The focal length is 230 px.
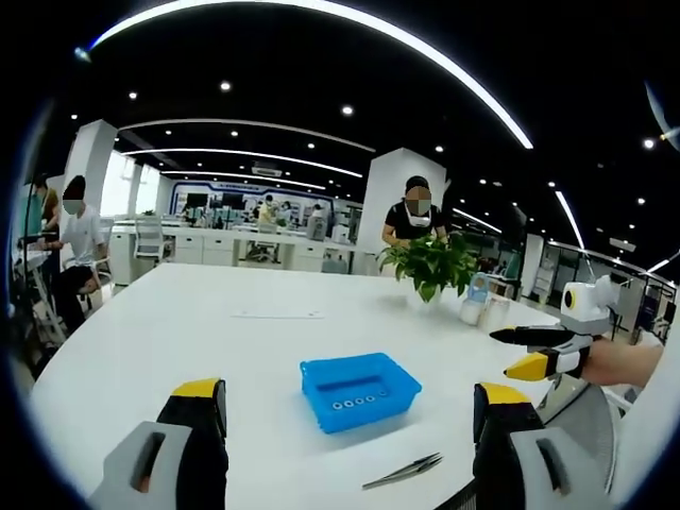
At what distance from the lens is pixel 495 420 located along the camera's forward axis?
0.060 meters

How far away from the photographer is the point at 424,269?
2.516 ft

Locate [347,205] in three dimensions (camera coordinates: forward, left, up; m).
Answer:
(5.461, 0.120, 1.720)

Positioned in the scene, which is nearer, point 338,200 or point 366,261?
point 366,261

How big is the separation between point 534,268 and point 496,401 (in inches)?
236.55

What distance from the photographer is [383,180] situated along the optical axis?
10.589 feet

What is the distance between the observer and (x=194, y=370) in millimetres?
296

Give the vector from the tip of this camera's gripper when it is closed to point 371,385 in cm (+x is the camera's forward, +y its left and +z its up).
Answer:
(25.8, -3.0, -14.4)

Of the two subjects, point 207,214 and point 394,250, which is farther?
point 207,214

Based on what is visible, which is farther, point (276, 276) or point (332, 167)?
point (332, 167)

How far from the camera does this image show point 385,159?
126.06 inches

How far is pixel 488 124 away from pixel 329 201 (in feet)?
13.565

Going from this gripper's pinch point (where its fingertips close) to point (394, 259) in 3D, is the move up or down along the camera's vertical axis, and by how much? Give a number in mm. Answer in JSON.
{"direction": "up", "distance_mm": 111}

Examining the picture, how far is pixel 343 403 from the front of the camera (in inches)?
12.51

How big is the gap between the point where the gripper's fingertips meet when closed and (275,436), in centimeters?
21.7

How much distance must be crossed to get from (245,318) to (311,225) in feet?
9.607

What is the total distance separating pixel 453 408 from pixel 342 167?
5131mm

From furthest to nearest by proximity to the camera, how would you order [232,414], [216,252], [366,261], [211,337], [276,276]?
[366,261], [216,252], [276,276], [211,337], [232,414]

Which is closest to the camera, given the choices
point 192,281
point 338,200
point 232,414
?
point 232,414

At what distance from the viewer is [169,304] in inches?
18.98

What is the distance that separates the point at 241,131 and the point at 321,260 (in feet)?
9.675

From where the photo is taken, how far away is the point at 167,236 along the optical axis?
2.009 metres

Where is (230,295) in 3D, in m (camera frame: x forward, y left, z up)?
(0.660, 0.405, -0.072)

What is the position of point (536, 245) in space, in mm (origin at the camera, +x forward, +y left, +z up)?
(4145, -4512, 694)

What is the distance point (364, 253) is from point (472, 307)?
2.596m

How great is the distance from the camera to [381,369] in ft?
1.301

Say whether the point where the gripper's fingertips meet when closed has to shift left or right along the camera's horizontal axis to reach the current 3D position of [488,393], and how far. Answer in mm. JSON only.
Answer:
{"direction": "right", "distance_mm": 60}
